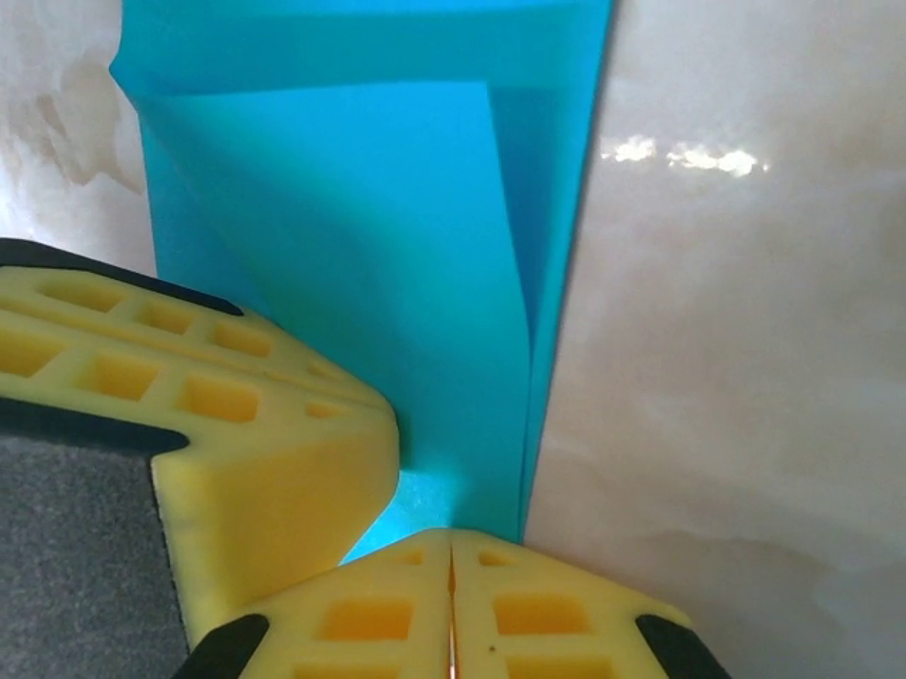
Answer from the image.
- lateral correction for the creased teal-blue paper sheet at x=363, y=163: left
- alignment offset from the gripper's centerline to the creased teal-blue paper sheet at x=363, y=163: 1 cm left, 6 cm up
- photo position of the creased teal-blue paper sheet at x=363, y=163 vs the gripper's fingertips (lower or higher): higher
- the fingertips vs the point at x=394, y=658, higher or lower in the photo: higher
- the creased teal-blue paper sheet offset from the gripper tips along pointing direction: 1 cm
